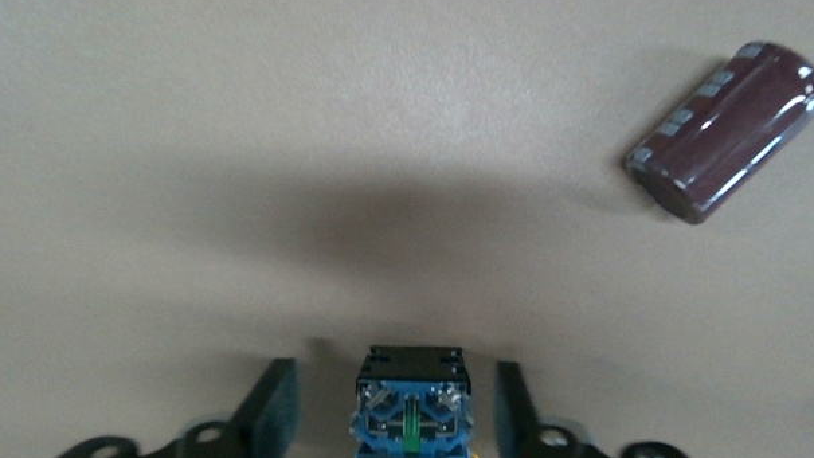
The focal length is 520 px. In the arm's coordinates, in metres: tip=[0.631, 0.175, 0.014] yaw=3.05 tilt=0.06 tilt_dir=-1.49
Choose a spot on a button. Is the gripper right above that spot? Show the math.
Button: pixel (409, 430)
Where the gripper would land: (399, 387)
Offset right in the picture ~ 0.004 m
Offset up in the picture ~ -0.009 m
Picture right, in the arm's axes = (cos(yaw), sin(yaw)) = (cos(3.05), sin(3.05)) = (-0.996, 0.091)
Picture up, in the arm's axes = (-sin(yaw), cos(yaw)) = (-0.091, -0.996)
Move = offset right * picture right + offset up * picture up = 0.004 * (-0.996, 0.091) + (-0.009) * (-0.091, -0.996) = (-0.003, 0.009) m
Goal = tip + move = (0.631, 0.175) + (-0.003, 0.009) = (0.628, 0.184) m
Length of the move = sqrt((-0.003)**2 + 0.009**2) = 0.009 m
Lined up (within 0.02 m)? 0.009 < 0.02, so yes
